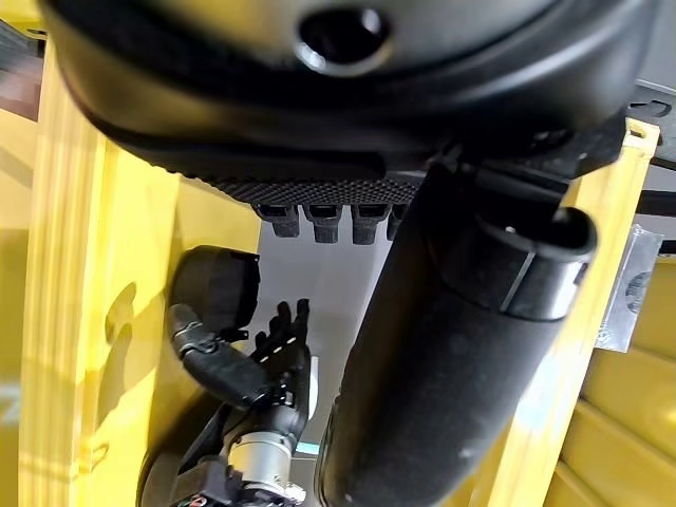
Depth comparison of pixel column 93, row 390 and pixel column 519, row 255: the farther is pixel column 93, row 390.
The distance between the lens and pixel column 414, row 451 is 7 centimeters.
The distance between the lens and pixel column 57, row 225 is 24 centimeters.
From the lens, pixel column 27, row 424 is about 26 centimeters away.
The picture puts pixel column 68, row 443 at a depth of 26 centimeters.
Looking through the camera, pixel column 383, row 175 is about 6 centimeters away.
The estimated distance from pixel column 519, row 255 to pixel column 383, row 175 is 3 centimeters.
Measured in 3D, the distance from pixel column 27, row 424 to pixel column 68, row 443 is 4 centimeters.
